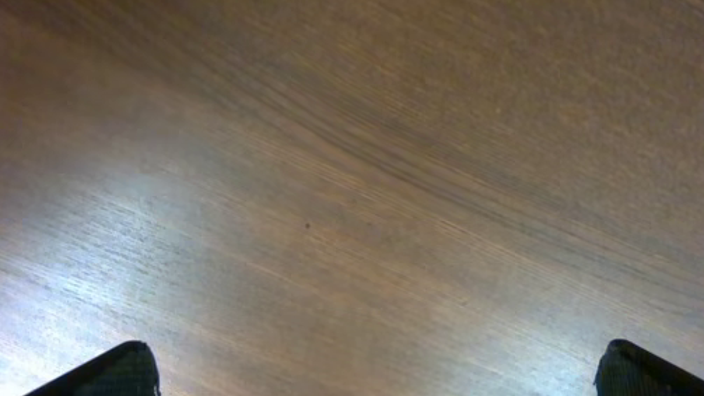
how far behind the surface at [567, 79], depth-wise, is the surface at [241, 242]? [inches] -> My estimate is 2.7 inches.
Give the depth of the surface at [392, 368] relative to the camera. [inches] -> 13.9 inches, roughly.
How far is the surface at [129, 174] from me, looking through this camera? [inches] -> 13.1 inches or so.
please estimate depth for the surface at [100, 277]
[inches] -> The depth is 14.3 inches.
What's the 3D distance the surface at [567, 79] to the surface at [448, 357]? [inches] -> Approximately 8.5 inches.
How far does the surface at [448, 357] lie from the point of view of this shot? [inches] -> The surface at [448, 357] sits about 13.4 inches away.
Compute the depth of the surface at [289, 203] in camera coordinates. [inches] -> I'd say 12.6 inches.
